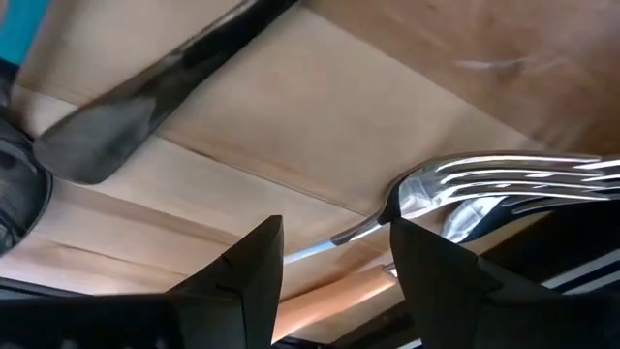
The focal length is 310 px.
The fork at (452, 178) is the target; the vertical direction the teal handle at (24, 28) needs to travel in the image is down.
Horizontal move in the image needed to bring the fork at (452, 178) to the teal handle at (24, 28): left.
Pushing the teal handle at (24, 28) to the fork at (452, 178) moves it, in depth from the camera, farther
